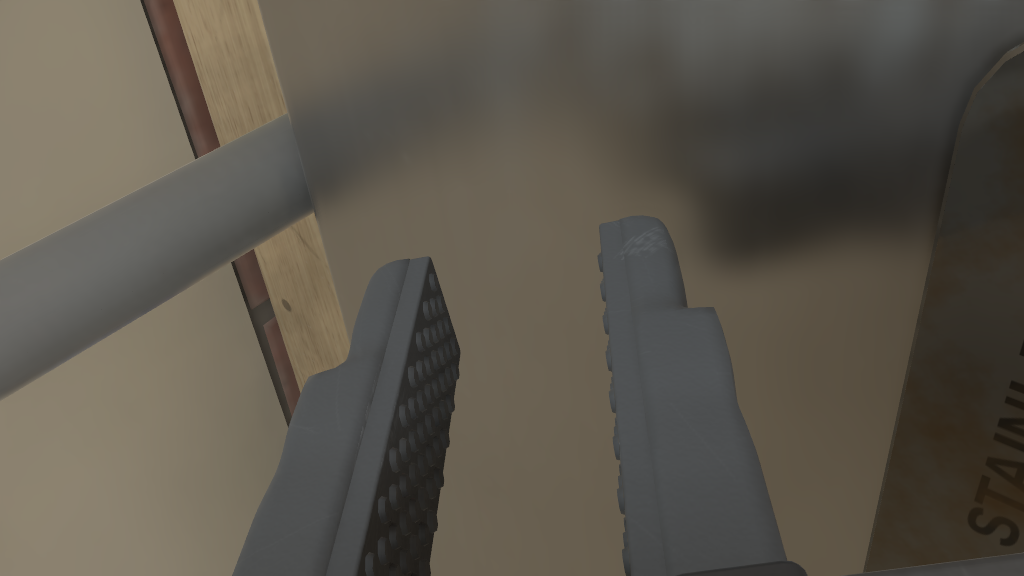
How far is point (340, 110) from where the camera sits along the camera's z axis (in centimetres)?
20.3

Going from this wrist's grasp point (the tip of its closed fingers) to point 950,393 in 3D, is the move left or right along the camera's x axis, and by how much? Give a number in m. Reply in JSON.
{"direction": "right", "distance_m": 0.060}

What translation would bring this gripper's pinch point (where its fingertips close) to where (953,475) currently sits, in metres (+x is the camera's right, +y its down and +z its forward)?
(0.064, 0.028, -0.014)

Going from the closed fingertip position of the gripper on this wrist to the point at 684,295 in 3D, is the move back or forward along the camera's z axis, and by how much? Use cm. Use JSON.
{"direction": "back", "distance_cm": 2.4}

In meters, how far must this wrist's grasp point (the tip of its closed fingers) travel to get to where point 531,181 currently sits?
0.027

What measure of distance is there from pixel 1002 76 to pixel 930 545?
0.264ft

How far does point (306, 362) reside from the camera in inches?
22.27

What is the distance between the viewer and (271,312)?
0.606m

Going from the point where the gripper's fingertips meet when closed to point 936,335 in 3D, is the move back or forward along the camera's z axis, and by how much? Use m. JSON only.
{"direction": "back", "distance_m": 0.025}

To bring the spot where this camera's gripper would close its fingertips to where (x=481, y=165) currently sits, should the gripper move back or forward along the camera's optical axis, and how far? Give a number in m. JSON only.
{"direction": "forward", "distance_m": 0.026}

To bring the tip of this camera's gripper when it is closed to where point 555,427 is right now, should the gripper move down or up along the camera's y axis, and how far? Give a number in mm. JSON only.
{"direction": "down", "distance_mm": 31}

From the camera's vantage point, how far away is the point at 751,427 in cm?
16.8

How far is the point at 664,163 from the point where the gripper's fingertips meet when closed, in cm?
3.0

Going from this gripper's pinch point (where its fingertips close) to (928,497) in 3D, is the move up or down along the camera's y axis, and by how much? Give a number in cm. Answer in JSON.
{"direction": "down", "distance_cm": 3.2}

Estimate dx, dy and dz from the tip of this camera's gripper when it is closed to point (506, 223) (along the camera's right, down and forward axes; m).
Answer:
(-0.004, -0.013, 0.030)

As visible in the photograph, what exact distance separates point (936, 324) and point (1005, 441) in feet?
0.065

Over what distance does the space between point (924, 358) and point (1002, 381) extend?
0.010 m

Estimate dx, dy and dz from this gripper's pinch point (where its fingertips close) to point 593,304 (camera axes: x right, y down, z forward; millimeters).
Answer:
(13, 3, 25)

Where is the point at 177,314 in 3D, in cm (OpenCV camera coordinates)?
(-19.5, 1.5, 54.6)

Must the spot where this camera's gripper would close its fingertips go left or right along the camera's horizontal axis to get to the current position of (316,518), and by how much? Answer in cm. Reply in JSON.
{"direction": "left", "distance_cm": 2.4}
